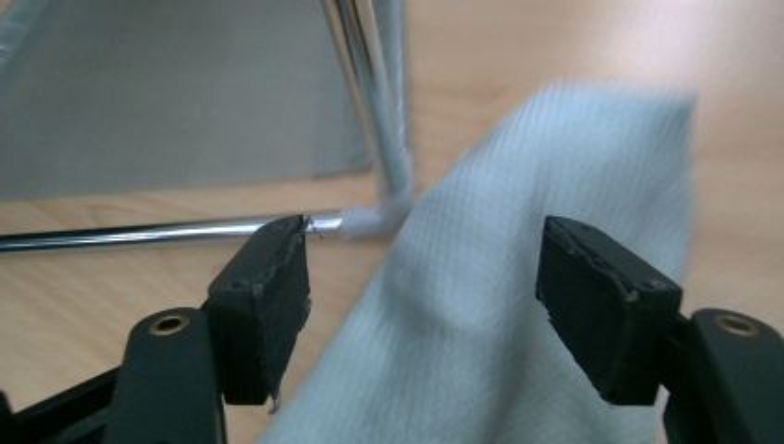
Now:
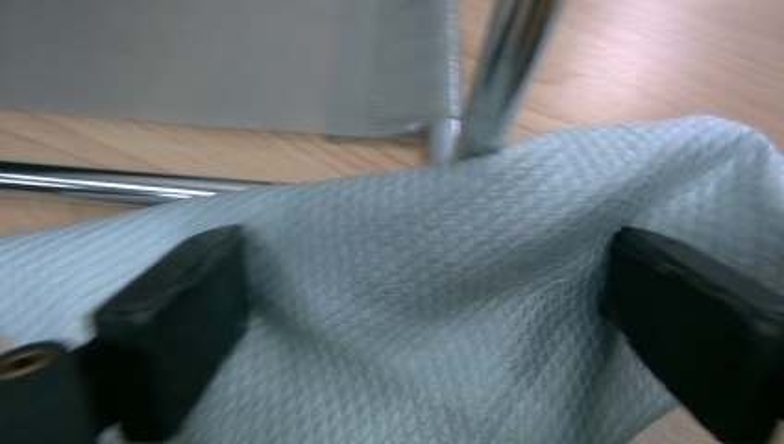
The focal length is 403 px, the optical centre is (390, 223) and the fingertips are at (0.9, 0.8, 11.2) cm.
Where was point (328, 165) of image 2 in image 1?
[318, 197]
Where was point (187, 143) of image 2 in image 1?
[226, 195]
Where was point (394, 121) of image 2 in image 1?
[355, 159]
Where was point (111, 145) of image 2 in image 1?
[177, 205]
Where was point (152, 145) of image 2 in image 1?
[202, 200]
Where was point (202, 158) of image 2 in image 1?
[236, 203]
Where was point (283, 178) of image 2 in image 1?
[288, 210]
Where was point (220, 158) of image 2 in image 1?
[248, 202]
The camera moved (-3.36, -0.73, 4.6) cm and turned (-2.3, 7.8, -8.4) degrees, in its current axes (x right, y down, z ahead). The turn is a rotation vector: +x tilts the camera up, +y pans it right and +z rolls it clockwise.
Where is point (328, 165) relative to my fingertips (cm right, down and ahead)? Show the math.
In image 1: (318, 197)
Lens distortion: small
With the camera's turn undone = (318, 197) rotated by (2.3, -7.8, 8.4) degrees = (265, 165)
Shift in x = 265 - 328 = -63 px
Pixels from centre = 265 - 390 = -125 px
Depth = (focal length × move right - pixels from centre × move ahead) / shift = (403 × (-3.36) - (-125) × 4.6) / (-63) = (-1354.08 - (-575)) / (-63) = -779.08 / (-63) = 12.4 cm
Right of the camera = (x - centre x) × depth / focal length = (328 - 390) × 12.4 / 403 = -1.9 cm
Down from the camera = (y - centre y) × depth / focal length = (165 - 223) × 12.4 / 403 = -1.8 cm
Offset = (right, down, depth) - fingertips = (-1.9, -1.8, 12.4) - (0.9, 0.8, 11.2) = (-2.8, -2.6, 1.2) cm
Would closing now pinch that exact spot? no
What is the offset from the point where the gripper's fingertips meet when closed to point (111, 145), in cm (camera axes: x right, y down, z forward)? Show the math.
In image 1: (177, 205)
Lens distortion: small
With the camera's turn undone = (177, 205) rotated by (2.3, -7.8, 8.4) degrees = (107, 148)
Shift in x = 107 - 111 = -4 px, too small to triangulate
Estimated depth ≈ 12.0 cm
Right of the camera = (x - centre x) × depth / focal length = (111 - 390) × 12.0 / 403 = -8.3 cm
Down from the camera = (y - centre y) × depth / focal length = (145 - 223) × 12.0 / 403 = -2.3 cm
Offset = (right, down, depth) - fingertips = (-8.3, -2.3, 12.0) - (0.9, 0.8, 11.2) = (-9.2, -3.1, 0.8) cm
Would closing now pinch that exact spot? no
